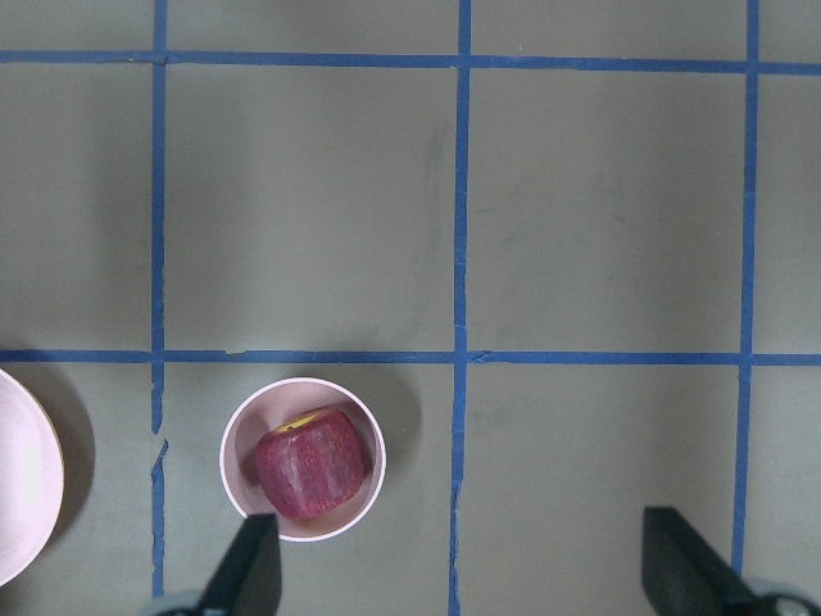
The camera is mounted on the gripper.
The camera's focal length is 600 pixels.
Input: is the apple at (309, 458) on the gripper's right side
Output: No
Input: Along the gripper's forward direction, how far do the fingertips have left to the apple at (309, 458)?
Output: 266 mm
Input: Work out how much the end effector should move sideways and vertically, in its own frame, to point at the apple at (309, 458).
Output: Left by 90 mm, down by 79 mm
